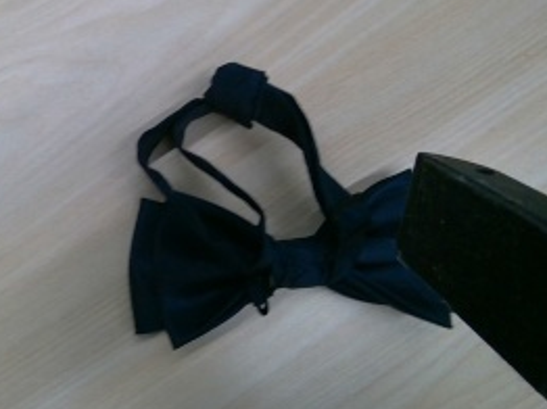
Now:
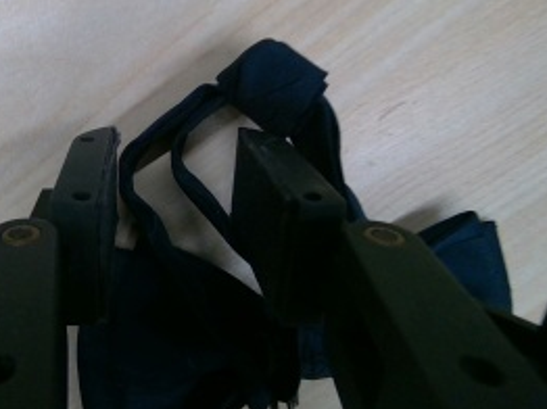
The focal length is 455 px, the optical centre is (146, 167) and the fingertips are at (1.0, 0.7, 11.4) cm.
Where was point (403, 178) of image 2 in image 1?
[350, 136]
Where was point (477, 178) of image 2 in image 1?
[407, 137]
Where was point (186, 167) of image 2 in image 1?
[188, 150]
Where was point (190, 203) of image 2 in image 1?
[196, 169]
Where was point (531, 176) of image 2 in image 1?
[449, 135]
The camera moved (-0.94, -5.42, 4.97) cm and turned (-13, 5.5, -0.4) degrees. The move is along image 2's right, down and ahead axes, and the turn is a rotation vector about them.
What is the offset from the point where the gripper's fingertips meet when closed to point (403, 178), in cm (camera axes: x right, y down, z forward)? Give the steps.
In image 1: (350, 136)
Lens distortion: small
With the camera's turn undone = (350, 136) rotated by (13, -5.5, 0.4) degrees = (307, 33)
Disparity in y = 33 − 178 = -145 px
Pixels from centre = 33 − 167 = -134 px
Depth = (focal length × move down − pixels from centre × move ahead) ÷ disparity = (455 × (-5.42) − (-134) × 4.97) ÷ (-145) = (-2466.1 − (-665.98)) ÷ (-145) = -1800.12 ÷ (-145) = 12.4 cm
Right of the camera = (x − centre x) × depth ÷ focal length = (403 − 146) × 12.4 ÷ 455 = 7.0 cm
Down from the camera = (y − centre y) × depth ÷ focal length = (178 − 167) × 12.4 ÷ 455 = 0.3 cm
From the fingertips = (right, down, depth) − fingertips = (7.0, 0.3, 12.4) − (1.0, 0.7, 11.4) = (6.0, -0.4, 1.0) cm
Between the fingers? no
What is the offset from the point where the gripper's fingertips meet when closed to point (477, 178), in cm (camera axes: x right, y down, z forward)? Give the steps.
In image 1: (407, 137)
Lens distortion: small
With the camera's turn undone = (407, 137) rotated by (13, -5.5, 0.4) degrees = (361, 36)
Disparity in y = 36 − 178 = -142 px
Pixels from centre = 36 − 167 = -131 px
Depth = (focal length × move down − pixels from centre × move ahead) ÷ disparity = (455 × (-5.42) − (-131) × 4.97) ÷ (-142) = (-2466.1 − (-651.07)) ÷ (-142) = -1815.03 ÷ (-142) = 12.8 cm
Right of the camera = (x − centre x) × depth ÷ focal length = (477 − 146) × 12.8 ÷ 455 = 9.3 cm
Down from the camera = (y − centre y) × depth ÷ focal length = (178 − 167) × 12.8 ÷ 455 = 0.3 cm
From the fingertips = (right, down, depth) − fingertips = (9.3, 0.3, 12.8) − (1.0, 0.7, 11.4) = (8.3, -0.4, 1.4) cm
Between the fingers? no
